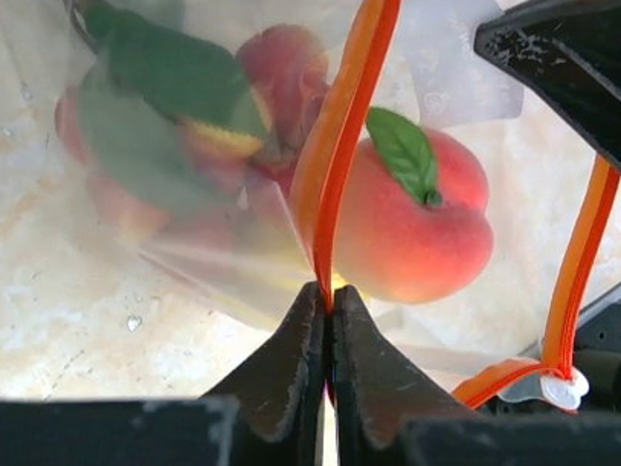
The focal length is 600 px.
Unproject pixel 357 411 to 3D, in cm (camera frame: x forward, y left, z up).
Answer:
(7.5, -0.6, -2.2)

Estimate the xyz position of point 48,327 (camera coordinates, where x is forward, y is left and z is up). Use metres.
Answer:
(0.340, 0.148, -0.053)

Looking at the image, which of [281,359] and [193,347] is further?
[193,347]

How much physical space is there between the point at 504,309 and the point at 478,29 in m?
0.346

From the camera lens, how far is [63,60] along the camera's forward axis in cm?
34.7

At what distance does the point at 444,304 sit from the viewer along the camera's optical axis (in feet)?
1.577

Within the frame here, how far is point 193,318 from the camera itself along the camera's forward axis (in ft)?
1.248

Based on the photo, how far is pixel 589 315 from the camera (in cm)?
56.3

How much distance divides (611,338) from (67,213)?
50.2cm

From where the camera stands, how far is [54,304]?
342 mm

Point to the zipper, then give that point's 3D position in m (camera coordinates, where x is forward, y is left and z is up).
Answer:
[370, 40], at (0.123, -0.012, 0.040)

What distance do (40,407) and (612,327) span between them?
0.628 metres

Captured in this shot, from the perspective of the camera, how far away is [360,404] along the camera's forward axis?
3.07 inches

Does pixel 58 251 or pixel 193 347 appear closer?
pixel 58 251

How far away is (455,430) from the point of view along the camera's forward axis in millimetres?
33

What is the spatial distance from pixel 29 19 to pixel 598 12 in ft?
0.989

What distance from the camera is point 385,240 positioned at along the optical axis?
8.71 inches

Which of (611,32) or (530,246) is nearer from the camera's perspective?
(611,32)
